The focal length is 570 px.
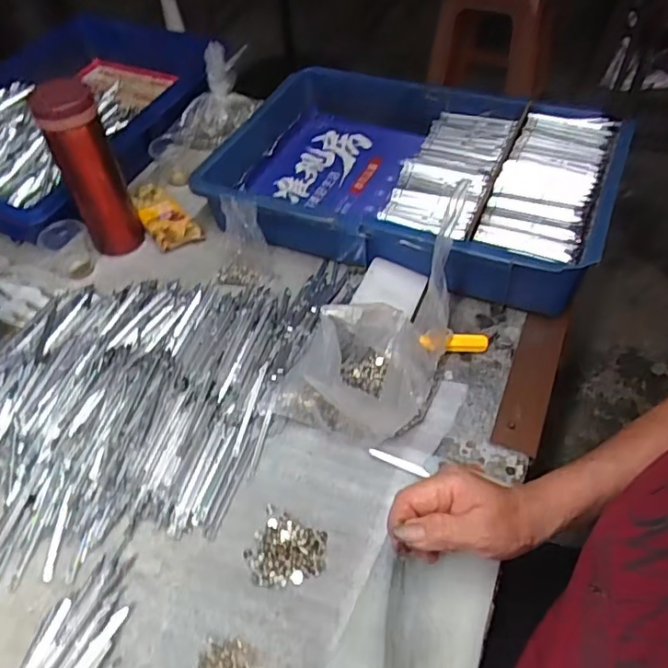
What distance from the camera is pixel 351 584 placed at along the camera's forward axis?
0.405 metres

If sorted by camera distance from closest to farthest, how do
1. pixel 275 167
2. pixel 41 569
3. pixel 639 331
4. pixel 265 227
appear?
pixel 41 569, pixel 265 227, pixel 275 167, pixel 639 331

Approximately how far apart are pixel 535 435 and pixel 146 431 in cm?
31.7

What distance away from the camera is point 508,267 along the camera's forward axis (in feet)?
1.651

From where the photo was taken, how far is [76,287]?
0.626m

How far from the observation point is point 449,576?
0.393 m

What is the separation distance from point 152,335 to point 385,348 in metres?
0.221

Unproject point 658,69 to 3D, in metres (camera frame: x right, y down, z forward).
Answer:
(0.871, -0.710, 1.518)

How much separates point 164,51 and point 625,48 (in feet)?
3.950

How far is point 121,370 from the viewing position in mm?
501

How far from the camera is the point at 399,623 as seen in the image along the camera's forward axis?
38.2 cm

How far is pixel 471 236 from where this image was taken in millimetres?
536

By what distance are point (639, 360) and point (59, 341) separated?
1098 millimetres

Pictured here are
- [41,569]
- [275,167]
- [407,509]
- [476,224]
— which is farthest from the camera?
[275,167]

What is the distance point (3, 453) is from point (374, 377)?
325 mm

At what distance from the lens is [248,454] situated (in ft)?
1.565

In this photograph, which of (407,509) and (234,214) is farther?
(234,214)

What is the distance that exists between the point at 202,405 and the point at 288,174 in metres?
0.357

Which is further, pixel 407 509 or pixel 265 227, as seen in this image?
pixel 265 227

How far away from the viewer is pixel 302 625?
391mm

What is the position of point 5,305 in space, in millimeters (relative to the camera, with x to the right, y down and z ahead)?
(-354, -31, 610)

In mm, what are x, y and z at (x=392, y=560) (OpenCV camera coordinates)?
(42, 164, 408)

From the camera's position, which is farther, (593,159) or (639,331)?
(639,331)
